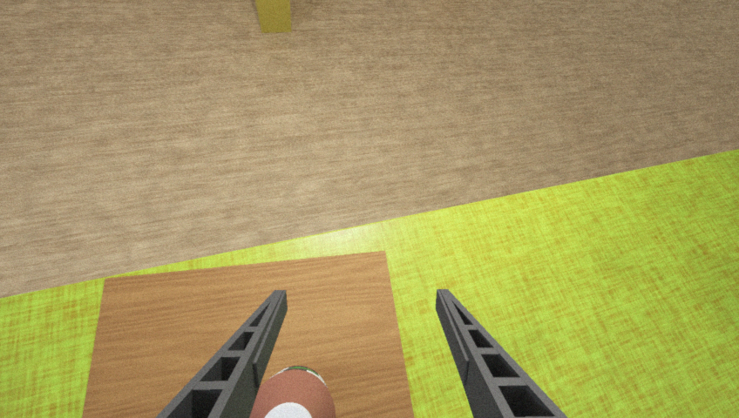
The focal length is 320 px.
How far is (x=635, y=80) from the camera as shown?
183.6 centimetres

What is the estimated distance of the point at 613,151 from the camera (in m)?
1.57

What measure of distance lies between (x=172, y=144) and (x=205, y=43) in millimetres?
538

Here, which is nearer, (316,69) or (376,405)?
(376,405)

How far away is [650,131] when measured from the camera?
66.17 inches

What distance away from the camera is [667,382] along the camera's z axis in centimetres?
37.5

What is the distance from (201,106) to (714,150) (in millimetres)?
2537

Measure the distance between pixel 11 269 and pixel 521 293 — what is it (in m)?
1.35

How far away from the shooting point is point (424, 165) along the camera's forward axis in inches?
52.95

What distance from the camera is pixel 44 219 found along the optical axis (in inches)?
39.72

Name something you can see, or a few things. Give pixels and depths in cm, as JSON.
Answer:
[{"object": "bottle", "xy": [294, 393], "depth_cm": 19.5}]

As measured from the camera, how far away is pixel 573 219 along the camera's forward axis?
1.467 ft

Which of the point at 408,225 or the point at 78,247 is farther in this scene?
the point at 78,247

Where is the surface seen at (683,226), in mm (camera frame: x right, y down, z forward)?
(466, 26, 476)

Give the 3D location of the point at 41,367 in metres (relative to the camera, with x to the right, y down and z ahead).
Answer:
(-0.288, 0.139, 0.282)

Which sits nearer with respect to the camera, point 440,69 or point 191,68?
point 191,68

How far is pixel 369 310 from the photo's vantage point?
0.35 metres

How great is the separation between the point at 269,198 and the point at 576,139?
4.773 ft
